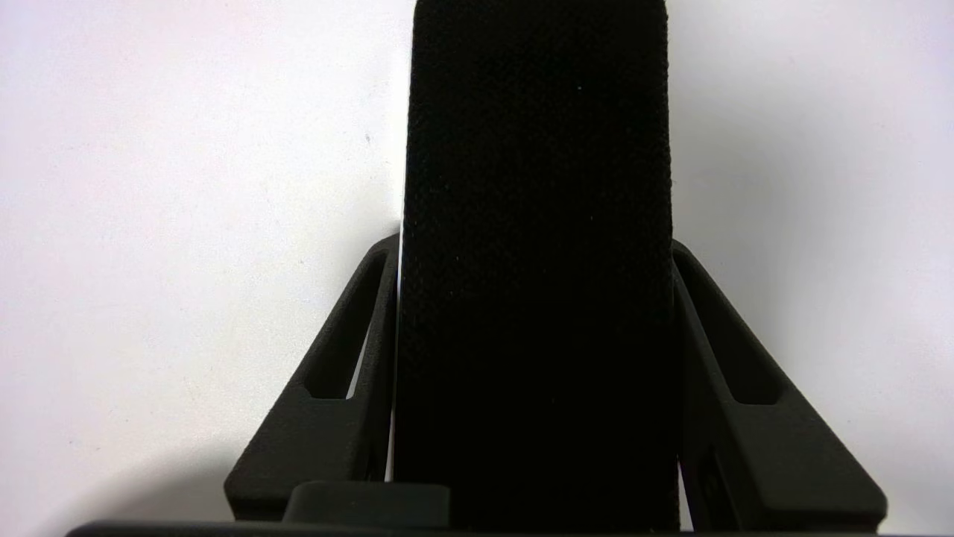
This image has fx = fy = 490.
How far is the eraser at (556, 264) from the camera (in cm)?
9.9
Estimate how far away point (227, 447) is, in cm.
12.5
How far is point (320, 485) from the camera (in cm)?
6.3
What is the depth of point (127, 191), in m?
0.135
